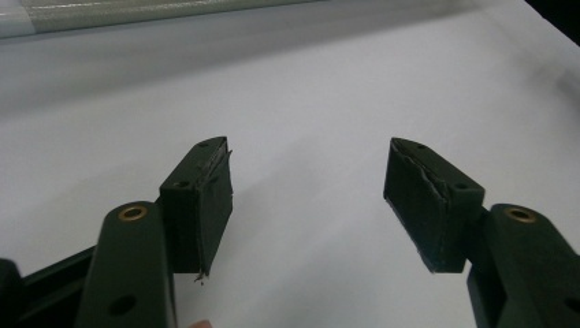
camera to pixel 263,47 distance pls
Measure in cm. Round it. approx. 19 centimetres
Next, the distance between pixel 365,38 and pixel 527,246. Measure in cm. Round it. approx. 21 centimetres
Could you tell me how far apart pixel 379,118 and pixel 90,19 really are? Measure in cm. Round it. approx. 17 centimetres
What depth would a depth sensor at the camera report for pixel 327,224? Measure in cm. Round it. approx. 14 centimetres
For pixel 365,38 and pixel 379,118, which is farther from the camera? pixel 365,38
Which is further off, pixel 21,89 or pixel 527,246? pixel 21,89
